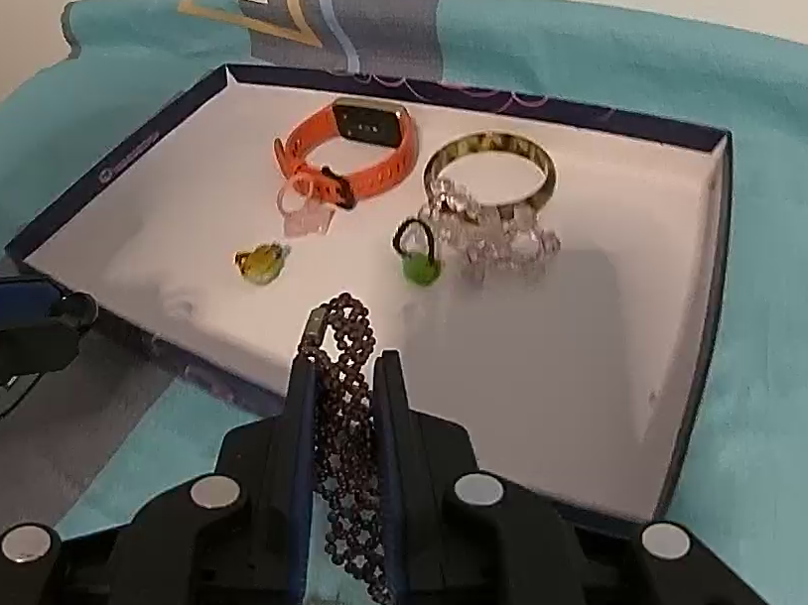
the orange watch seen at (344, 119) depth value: 32 cm
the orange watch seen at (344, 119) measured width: 7 cm
